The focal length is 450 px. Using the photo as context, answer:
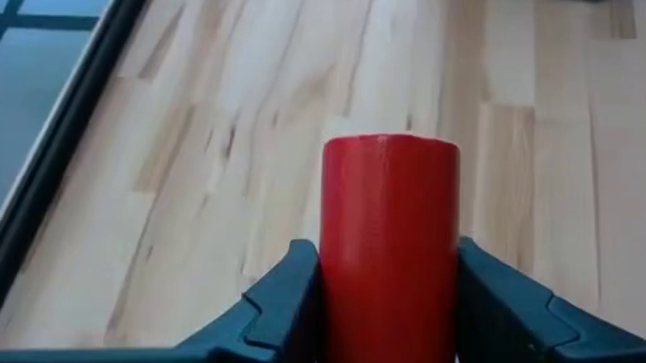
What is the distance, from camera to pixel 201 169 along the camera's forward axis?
392mm

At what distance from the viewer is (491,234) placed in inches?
12.94

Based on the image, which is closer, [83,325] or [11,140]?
[83,325]

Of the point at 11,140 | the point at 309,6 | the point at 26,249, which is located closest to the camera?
the point at 26,249

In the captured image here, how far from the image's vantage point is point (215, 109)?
16.45 inches

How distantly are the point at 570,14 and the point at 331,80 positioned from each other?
0.759 feet

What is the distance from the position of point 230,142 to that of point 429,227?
33.6 cm

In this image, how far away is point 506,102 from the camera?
37.5cm

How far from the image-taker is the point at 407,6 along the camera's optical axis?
43.8 centimetres

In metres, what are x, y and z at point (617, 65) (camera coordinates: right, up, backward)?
(0.255, 0.101, -0.374)

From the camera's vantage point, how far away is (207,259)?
1.166 ft

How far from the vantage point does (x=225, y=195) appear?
0.377 metres

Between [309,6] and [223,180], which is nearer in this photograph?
[223,180]

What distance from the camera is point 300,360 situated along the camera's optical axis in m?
0.075

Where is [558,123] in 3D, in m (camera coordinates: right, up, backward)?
(0.194, 0.048, -0.360)

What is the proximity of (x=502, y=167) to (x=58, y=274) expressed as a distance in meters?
0.370

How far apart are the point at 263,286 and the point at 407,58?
36.8 cm

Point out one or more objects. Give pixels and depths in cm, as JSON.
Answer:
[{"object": "red cylinder", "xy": [389, 264], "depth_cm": 8.1}]
